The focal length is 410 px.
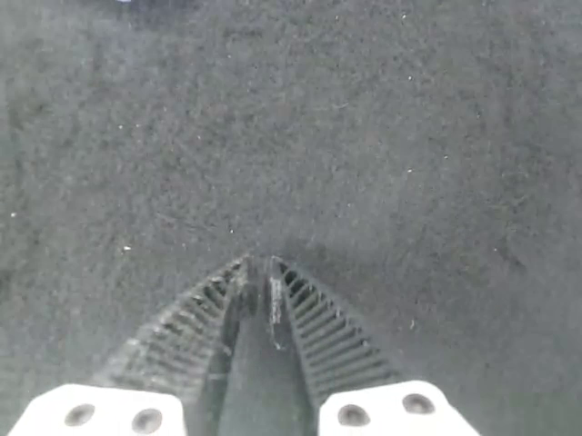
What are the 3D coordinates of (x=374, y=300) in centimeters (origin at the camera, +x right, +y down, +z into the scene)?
(3.2, 3.1, 14.8)

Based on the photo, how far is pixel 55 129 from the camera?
14.4 cm

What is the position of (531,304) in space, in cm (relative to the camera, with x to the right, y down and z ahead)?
(9.0, 3.3, 15.3)

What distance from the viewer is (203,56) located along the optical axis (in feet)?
0.489

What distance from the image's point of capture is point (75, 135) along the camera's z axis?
144mm

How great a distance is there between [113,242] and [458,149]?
12.9cm

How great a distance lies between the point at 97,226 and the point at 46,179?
24mm

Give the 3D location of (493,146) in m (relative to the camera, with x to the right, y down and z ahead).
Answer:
(0.078, -0.026, 0.156)

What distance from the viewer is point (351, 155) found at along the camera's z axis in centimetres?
15.1

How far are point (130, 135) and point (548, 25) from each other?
6.49 inches

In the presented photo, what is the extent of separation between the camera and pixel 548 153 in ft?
0.516

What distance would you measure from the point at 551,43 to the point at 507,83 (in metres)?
0.026

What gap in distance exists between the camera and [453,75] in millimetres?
156

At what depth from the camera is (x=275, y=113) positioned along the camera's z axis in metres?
0.150

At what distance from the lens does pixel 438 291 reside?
0.493 ft

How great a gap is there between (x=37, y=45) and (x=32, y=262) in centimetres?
7.6

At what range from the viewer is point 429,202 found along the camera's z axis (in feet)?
0.499

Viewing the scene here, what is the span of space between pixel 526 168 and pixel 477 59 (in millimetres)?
45
